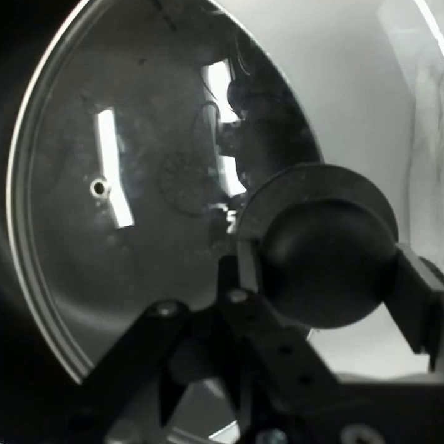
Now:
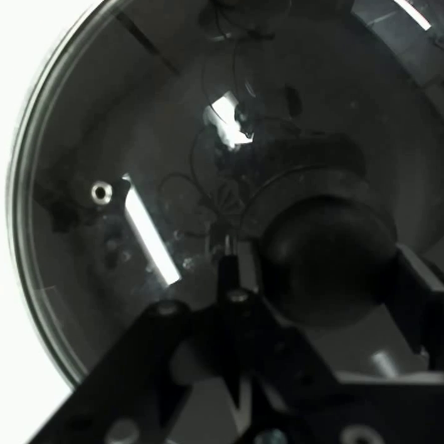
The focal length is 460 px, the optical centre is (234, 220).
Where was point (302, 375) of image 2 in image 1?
on the gripper
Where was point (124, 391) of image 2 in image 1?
on the gripper
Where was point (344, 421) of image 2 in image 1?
on the gripper
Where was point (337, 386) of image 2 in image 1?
on the gripper
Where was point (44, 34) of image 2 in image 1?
out of view
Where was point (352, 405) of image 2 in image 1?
on the gripper
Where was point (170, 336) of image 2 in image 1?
on the gripper
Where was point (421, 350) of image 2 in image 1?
on the gripper
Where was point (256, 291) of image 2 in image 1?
on the gripper
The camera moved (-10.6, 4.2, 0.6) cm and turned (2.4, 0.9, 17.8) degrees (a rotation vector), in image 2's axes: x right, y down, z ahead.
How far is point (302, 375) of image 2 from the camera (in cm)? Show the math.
Match in image 1: it moves with the camera, so can't triangulate
Depth: about 8.9 cm
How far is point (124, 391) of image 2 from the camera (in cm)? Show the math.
Match in image 1: it moves with the camera, so can't triangulate
Depth: about 9.0 cm
